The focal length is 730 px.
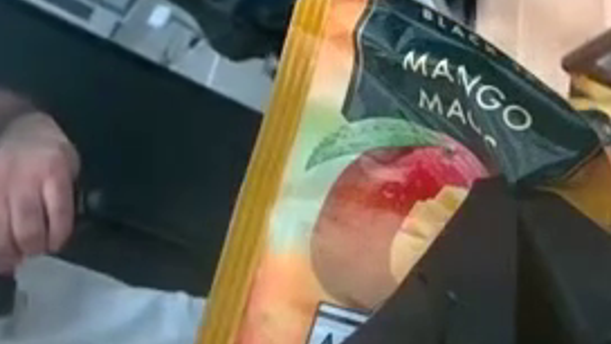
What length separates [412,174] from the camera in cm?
11.1

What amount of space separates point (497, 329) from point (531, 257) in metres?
0.021

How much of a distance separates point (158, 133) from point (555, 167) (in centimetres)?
235.1

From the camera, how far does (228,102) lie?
2583 millimetres

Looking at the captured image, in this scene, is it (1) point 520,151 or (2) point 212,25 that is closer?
(1) point 520,151

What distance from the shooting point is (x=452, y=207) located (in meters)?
0.109

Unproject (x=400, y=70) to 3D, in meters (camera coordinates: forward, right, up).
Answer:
(0.115, 0.015, 0.016)

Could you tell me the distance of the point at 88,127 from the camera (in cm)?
229.4

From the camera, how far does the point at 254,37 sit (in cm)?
83.2

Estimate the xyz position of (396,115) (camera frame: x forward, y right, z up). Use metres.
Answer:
(0.114, 0.014, 0.009)

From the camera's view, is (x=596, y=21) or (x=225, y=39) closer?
(x=596, y=21)

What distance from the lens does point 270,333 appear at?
0.109 meters

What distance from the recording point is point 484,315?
0.065 metres

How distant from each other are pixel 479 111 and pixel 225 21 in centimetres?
73.3

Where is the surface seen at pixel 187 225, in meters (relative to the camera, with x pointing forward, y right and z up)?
(2.357, -0.347, -0.157)

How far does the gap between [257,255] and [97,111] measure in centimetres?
231.0

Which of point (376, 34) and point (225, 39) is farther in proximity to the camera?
point (225, 39)

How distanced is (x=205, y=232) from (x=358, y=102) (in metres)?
2.300

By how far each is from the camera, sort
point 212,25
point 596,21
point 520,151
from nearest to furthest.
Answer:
point 520,151 < point 596,21 < point 212,25

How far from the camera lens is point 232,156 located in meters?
2.517

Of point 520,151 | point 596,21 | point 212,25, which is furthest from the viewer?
point 212,25

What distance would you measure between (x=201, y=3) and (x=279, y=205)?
736mm

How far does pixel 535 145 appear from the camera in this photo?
11.1 centimetres
